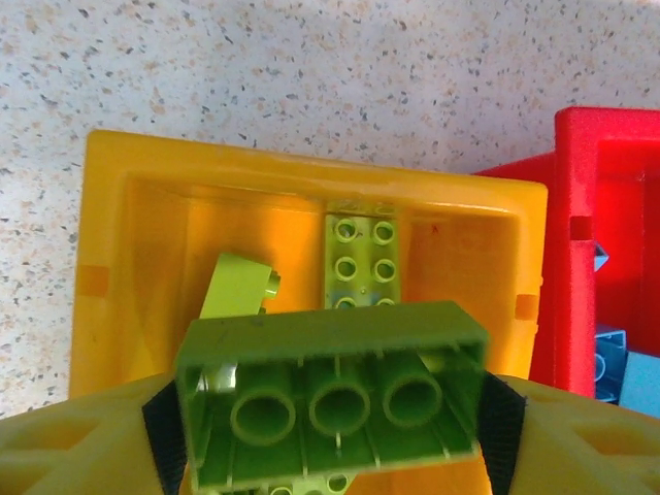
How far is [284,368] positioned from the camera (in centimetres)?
8.3

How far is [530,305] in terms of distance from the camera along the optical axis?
0.367 ft

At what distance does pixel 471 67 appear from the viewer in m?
0.189

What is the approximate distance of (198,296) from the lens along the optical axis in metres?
0.167

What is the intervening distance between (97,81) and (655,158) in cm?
21.5

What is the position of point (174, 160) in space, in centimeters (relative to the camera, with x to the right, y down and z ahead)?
(-3.6, -2.0, 9.3)

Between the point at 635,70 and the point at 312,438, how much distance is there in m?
0.240

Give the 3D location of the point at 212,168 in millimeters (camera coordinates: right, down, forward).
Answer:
(-28, -19, 95)

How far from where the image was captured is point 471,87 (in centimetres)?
18.9

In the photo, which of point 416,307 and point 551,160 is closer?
point 416,307

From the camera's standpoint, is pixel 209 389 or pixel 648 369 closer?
pixel 209 389

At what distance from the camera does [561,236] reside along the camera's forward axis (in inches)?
4.53

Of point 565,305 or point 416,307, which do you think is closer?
point 416,307

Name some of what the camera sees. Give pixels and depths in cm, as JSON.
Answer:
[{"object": "green lego", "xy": [330, 362], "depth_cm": 8.3}, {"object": "yellow container", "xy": [113, 289], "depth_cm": 9.3}]

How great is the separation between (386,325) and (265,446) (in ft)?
0.118

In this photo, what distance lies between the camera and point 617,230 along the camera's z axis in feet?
0.663

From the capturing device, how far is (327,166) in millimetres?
100

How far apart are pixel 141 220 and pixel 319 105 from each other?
4.00 inches
